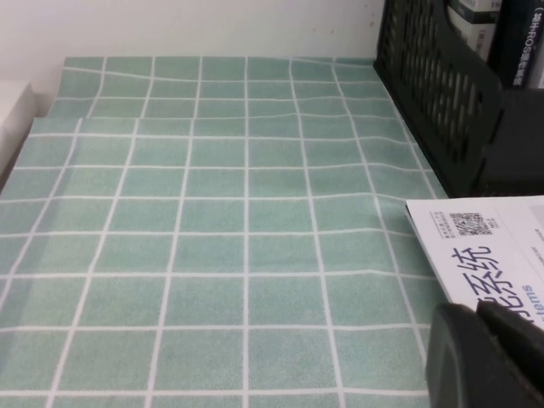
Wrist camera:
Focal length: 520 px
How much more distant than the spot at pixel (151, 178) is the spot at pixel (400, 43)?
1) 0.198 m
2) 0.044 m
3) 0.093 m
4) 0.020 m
3
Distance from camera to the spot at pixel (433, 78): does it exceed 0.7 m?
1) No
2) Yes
1
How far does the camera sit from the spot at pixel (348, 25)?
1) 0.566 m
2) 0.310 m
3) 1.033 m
1
